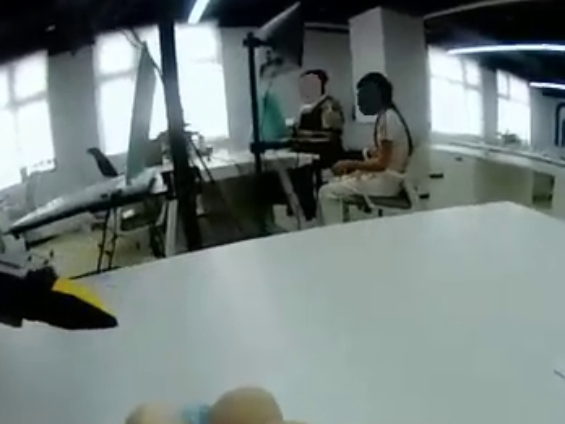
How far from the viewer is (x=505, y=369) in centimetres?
21.2

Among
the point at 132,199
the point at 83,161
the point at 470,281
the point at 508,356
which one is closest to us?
the point at 508,356

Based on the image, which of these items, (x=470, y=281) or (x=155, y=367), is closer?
(x=155, y=367)

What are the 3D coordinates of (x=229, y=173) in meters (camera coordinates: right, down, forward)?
(-0.304, -0.233, 1.975)

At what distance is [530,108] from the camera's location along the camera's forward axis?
5.123 meters

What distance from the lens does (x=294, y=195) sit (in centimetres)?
211.3

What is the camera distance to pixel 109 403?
0.205m

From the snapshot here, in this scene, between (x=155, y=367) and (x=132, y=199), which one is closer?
(x=155, y=367)

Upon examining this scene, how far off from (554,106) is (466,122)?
271.2 centimetres

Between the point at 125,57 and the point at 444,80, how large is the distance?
456.0cm

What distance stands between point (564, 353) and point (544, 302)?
0.335 feet

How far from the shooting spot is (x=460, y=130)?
499.2 cm

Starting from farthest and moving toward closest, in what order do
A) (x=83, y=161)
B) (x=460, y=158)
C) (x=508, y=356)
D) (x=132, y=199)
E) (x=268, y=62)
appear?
(x=83, y=161)
(x=460, y=158)
(x=268, y=62)
(x=132, y=199)
(x=508, y=356)

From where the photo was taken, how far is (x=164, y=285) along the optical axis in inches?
16.25

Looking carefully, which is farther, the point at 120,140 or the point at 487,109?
the point at 487,109

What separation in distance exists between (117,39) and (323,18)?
271.9 centimetres

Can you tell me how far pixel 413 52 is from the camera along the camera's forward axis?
3757mm

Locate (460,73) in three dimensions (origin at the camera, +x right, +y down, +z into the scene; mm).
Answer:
(2881, -2480, 4863)

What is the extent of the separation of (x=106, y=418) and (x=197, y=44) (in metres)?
4.570

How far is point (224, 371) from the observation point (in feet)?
0.802

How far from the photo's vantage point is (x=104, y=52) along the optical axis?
360.8 cm

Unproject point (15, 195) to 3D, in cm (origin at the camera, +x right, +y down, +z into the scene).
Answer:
(-339.2, -43.6, 342.0)

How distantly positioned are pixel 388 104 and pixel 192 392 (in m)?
2.065
